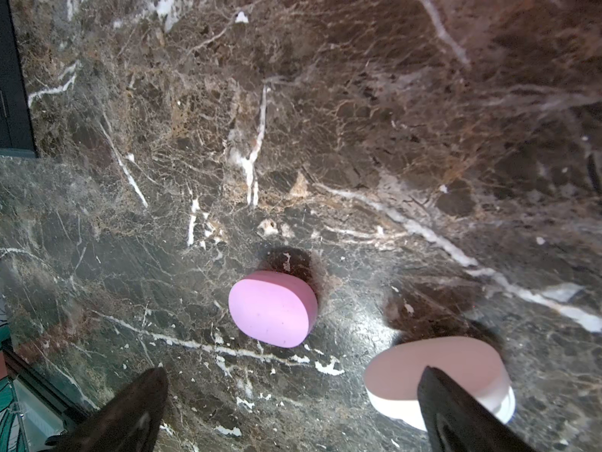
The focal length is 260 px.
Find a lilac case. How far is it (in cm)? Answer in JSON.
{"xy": [272, 299], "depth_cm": 15.8}
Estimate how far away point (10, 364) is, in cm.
48.2
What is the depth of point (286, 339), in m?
0.160
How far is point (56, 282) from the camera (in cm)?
33.4
